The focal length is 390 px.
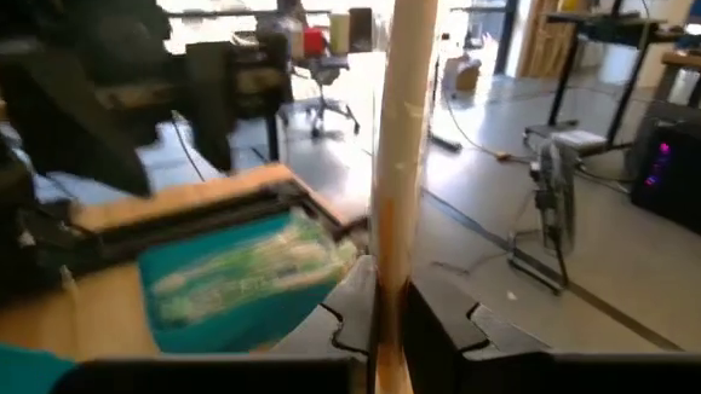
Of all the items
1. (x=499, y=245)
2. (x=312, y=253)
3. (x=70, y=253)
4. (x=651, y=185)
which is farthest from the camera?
(x=651, y=185)

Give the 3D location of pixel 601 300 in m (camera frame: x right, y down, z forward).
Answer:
(1.085, 0.448, 1.670)

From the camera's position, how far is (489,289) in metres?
1.710

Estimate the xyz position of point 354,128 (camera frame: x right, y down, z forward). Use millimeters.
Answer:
(33, -594, 3421)

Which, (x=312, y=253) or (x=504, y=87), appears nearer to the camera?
(x=312, y=253)

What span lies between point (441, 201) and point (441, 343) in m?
2.376

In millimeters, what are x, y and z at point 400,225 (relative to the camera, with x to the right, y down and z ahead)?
(10, 6, 81)

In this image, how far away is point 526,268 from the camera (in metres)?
1.814

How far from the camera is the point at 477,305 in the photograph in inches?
2.88

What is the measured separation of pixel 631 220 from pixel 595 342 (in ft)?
3.732

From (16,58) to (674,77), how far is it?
3.244m

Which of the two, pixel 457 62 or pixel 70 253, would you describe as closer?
pixel 70 253

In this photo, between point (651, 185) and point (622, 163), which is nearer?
point (651, 185)

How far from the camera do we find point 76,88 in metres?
0.170

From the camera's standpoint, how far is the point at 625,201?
2.455 meters

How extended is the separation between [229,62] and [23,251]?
39.0 cm

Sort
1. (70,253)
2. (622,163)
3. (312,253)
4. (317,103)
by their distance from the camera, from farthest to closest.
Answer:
(317,103) → (622,163) → (70,253) → (312,253)

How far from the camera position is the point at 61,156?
181mm

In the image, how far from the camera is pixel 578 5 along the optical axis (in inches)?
100.45

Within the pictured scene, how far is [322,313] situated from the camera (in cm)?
7.0

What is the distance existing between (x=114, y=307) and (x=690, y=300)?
7.129ft

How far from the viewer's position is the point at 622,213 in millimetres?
2331

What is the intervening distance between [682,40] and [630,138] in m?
0.839
